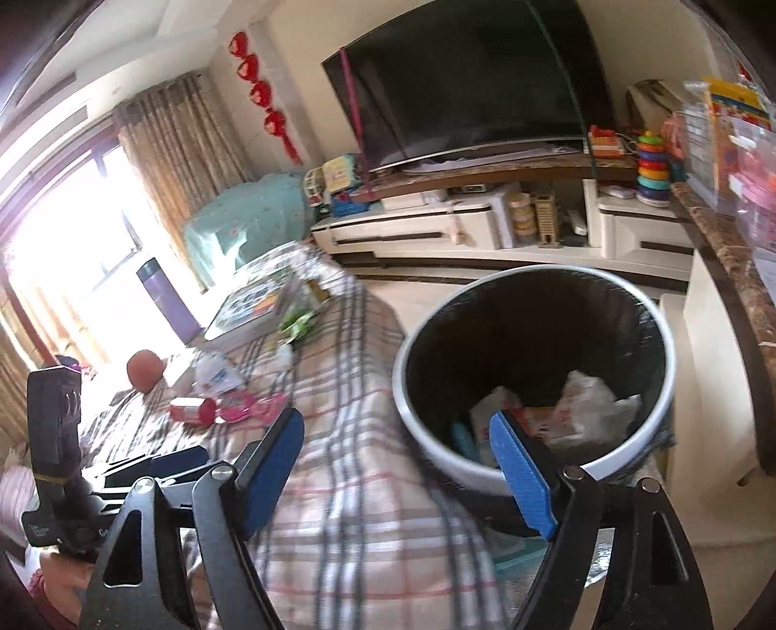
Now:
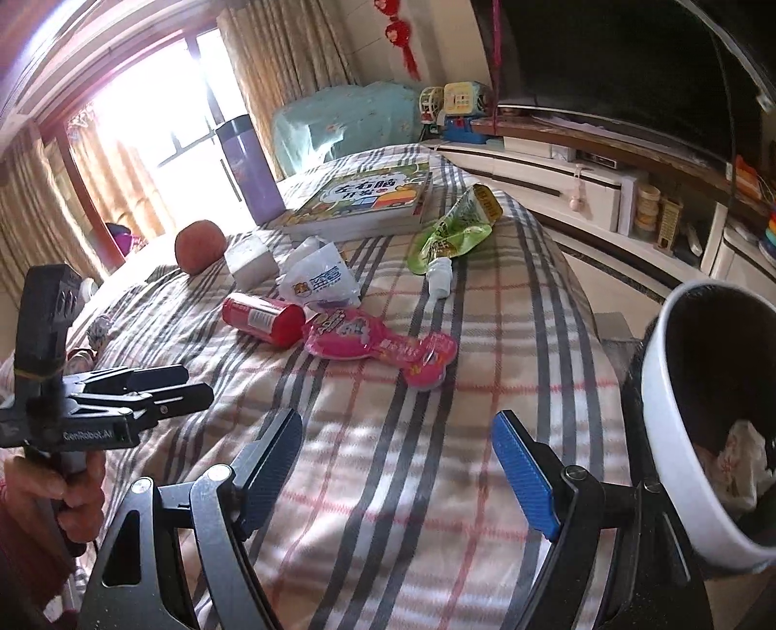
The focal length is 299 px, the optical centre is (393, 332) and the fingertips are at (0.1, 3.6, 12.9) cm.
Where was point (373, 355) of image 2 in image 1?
[250, 415]
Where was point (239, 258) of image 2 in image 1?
[174, 374]
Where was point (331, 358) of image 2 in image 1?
[230, 422]
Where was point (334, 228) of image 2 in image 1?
[230, 339]
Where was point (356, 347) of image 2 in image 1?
[240, 413]
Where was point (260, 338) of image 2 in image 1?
[194, 423]
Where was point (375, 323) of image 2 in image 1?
[250, 397]
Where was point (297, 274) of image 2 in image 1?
[202, 378]
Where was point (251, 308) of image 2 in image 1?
[185, 406]
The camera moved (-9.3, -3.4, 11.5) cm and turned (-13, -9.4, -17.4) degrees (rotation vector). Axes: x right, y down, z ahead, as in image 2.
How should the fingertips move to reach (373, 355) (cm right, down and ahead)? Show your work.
Match in image 1: (250, 415)
Lens distortion: too large to triangulate
Depth by eye ≈ 17.1 cm
Right of the camera = (x - centre x) × depth / focal length = (373 - 393) × 17.1 / 299 = -1.1 cm
Down from the camera = (y - centre y) × depth / focal length = (355 - 332) × 17.1 / 299 = 1.3 cm
Offset = (right, down, depth) - fingertips = (-1.1, 1.3, 17.1) - (0.1, 3.6, 12.9) = (-1.2, -2.3, 4.2) cm
Between the fingers? no
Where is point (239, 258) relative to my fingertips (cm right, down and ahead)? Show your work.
Match in image 1: (174, 374)
Lens distortion: too large to triangulate
Depth by eye ≈ 29.3 cm
Right of the camera ≈ -17.2 cm
Down from the camera ≈ -8.2 cm
Offset = (right, down, depth) - fingertips = (-17.2, -8.2, 29.3) - (0.1, 3.6, 12.9) = (-17.3, -11.8, 16.4) cm
Between the fingers? no
